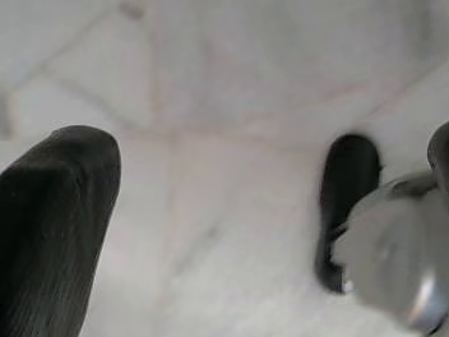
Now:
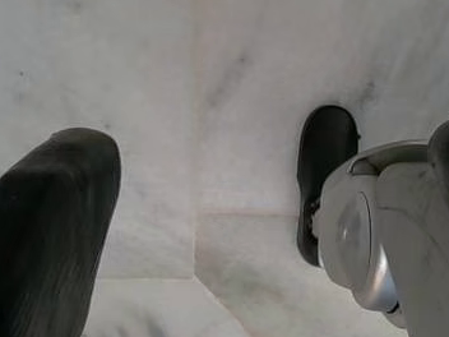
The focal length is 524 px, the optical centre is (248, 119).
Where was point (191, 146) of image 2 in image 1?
[155, 309]
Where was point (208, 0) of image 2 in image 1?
[184, 173]
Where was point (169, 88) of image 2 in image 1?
[138, 252]
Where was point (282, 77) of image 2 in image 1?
[249, 254]
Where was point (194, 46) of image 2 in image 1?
[167, 215]
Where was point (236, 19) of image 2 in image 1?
[209, 194]
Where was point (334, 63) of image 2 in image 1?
[300, 246]
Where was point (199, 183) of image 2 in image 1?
out of view
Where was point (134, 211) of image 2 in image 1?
out of view
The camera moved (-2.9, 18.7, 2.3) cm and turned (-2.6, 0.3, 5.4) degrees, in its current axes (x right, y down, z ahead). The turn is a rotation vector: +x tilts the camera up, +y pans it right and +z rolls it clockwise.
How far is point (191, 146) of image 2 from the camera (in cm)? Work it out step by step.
Same point in image 1: (155, 309)
Lens distortion: small
Corrected for the turn = (155, 309) rotated by (2.6, -0.3, -5.4) degrees = (171, 291)
Disparity in y = 291 − 146 = 145 px
Pixels from centre = 291 − 119 = 172 px
Depth = (focal length × move down − pixels from centre × move ahead) / disparity = (524 × 18.7 − 172 × 2.3) / 145 = (9798.8 − 395.6) / 145 = 9403.2 / 145 = 64.8 cm
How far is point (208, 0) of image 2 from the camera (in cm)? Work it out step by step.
Same point in image 1: (184, 173)
Lens distortion: small
Corrected for the turn = (184, 173) rotated by (2.6, -0.3, -5.4) degrees = (186, 155)
Disparity in y = 155 − 0 = 155 px
Pixels from centre = 155 − 119 = 36 px
Depth = (focal length × move down − pixels from centre × move ahead) / disparity = (524 × 18.7 − 36 × 2.3) / 155 = (9798.8 − 82.8) / 155 = 9716 / 155 = 62.7 cm
